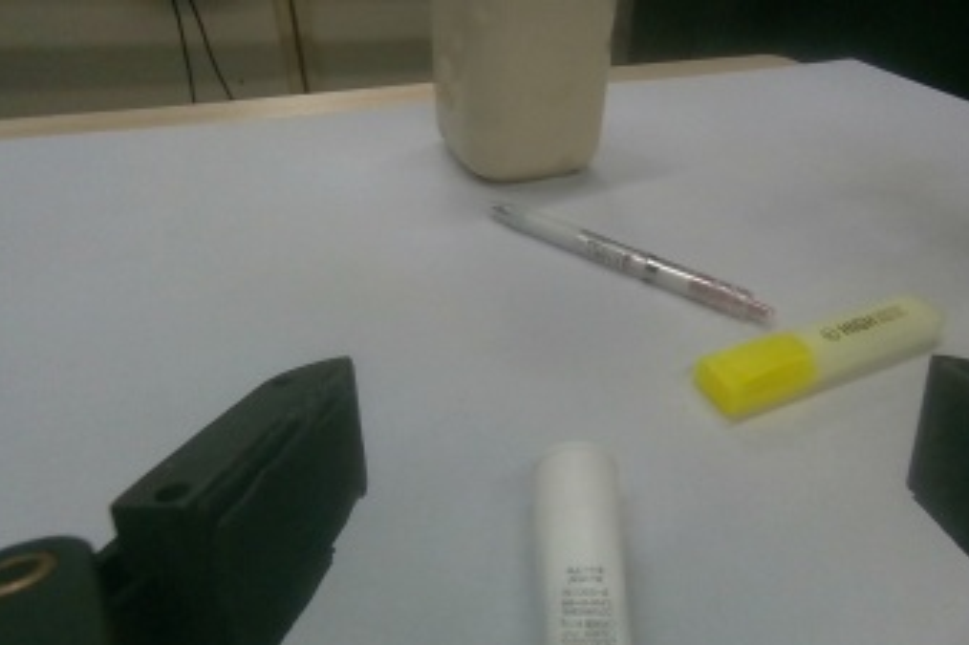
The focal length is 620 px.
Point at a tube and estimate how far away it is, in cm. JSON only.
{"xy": [583, 571], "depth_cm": 14.5}
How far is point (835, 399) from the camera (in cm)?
23.6
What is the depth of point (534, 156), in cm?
34.0
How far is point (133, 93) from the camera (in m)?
1.191
